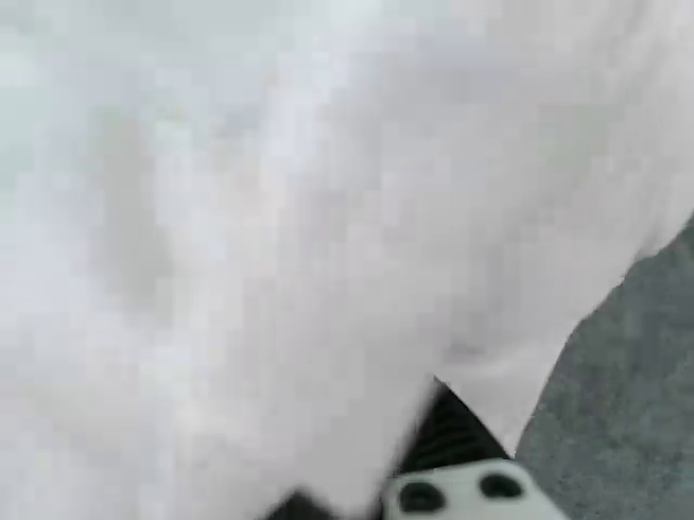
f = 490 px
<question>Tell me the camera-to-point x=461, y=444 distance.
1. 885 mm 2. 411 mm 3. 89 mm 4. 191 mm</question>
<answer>3.</answer>
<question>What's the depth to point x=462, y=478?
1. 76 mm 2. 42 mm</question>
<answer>1.</answer>
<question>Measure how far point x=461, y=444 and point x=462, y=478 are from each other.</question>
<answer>13 mm</answer>
